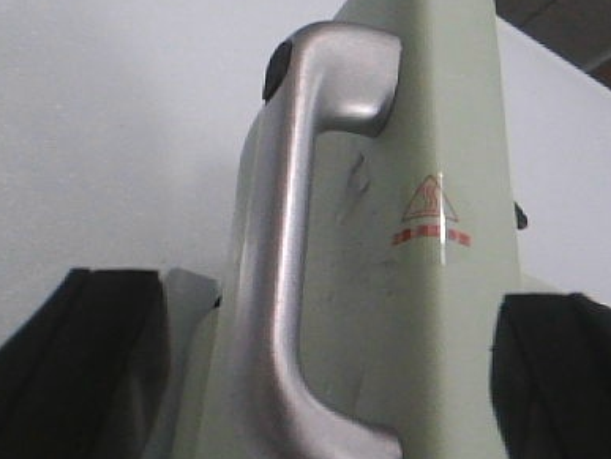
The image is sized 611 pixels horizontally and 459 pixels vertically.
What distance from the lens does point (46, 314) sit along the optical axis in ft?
0.330

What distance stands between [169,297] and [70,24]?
0.570 feet

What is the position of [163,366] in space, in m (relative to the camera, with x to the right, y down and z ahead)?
(-0.020, 0.019, 0.112)

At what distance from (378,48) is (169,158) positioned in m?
0.245

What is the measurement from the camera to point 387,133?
23.7 centimetres

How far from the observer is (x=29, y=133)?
416mm

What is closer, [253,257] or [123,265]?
[253,257]

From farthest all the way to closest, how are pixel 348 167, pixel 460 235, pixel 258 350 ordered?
pixel 348 167, pixel 460 235, pixel 258 350

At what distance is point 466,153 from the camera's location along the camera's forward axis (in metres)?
0.225

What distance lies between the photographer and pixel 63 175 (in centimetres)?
41.9

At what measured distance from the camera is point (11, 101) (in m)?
0.417

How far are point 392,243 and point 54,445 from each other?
145 mm

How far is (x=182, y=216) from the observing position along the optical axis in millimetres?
455

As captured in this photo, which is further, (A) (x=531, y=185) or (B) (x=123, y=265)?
(A) (x=531, y=185)

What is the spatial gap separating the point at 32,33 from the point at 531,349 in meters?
0.409

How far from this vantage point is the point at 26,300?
38.4cm

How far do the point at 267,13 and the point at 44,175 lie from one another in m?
0.227

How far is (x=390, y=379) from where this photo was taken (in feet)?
0.644

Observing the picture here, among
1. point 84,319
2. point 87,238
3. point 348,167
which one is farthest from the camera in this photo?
point 87,238

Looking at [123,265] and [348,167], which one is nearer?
[348,167]

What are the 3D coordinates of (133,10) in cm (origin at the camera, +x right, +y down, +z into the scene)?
(-11.0, -14.0, 49.0)

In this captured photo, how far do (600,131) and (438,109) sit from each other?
25.22 inches

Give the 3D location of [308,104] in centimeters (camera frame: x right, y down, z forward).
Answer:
(0.1, -3.6, 22.2)
